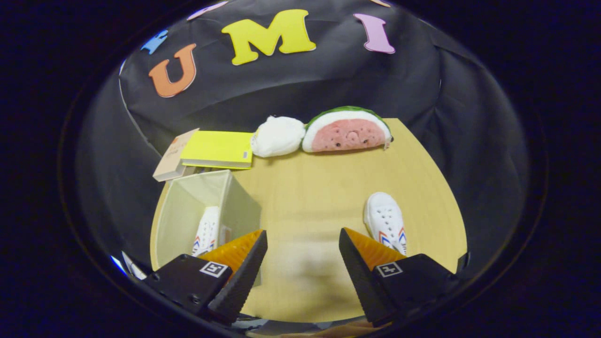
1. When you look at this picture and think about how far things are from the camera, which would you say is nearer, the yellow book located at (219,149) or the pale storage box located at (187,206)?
pale storage box
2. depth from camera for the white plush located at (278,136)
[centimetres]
43.2
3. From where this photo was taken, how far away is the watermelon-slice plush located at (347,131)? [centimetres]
41.1
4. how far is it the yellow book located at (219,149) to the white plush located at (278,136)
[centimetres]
22.2
